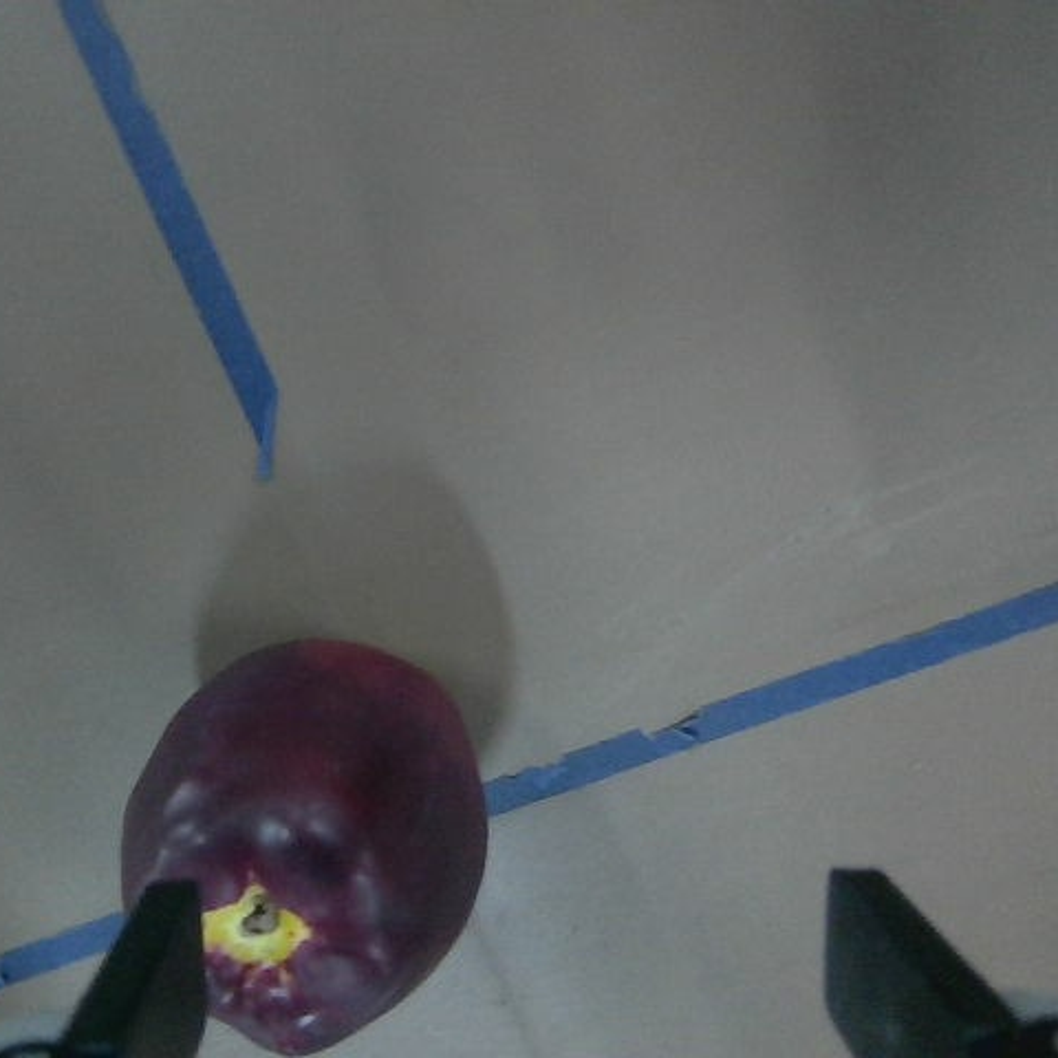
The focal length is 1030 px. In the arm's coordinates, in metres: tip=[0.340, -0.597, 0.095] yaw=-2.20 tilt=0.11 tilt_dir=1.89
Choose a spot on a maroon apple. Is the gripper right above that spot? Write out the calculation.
Maroon apple: at (311, 783)
Going straight down, the gripper lands at: (504, 683)
Error right in the picture ≈ -0.036 m
Error up in the picture ≈ 0.005 m (measured in the arm's xy plane; from this camera angle, the point appears below the landing spot)
Picture right, in the arm's axes = (cos(yaw), sin(yaw)) = (cos(-2.20), sin(-2.20)) = (-0.589, -0.808)
Picture up, in the arm's axes = (-sin(yaw), cos(yaw)) = (0.808, -0.589)
Move = error right · picture right + error up · picture up = -0.036 · (-0.589, -0.808) + 0.005 · (0.808, -0.589) = (0.025, 0.026) m
New position = tip + move = (0.340, -0.597) + (0.025, 0.026) = (0.365, -0.571) m
Distance to move = √(0.025² + 0.026²) = 0.036 m
Lined up (within 0.02 m)? 0.036 ≥ 0.02, so no
